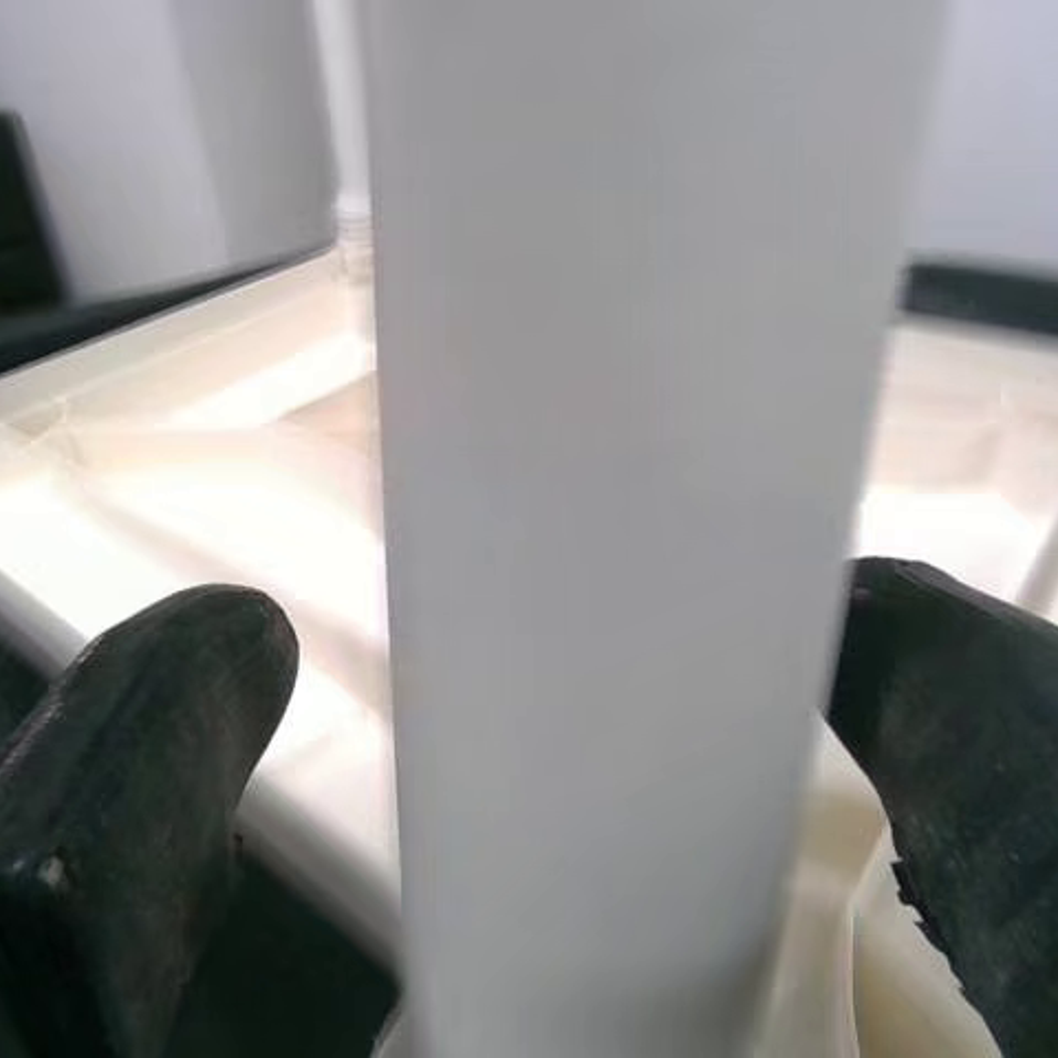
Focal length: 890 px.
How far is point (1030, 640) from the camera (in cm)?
7.0
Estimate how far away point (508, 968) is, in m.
0.072
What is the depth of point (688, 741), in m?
0.065
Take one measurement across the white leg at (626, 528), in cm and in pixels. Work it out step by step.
Real size ~ 3.4 cm
Edges: (389, 528), (847, 528)
Apparent size = 847 - 389 = 458 px
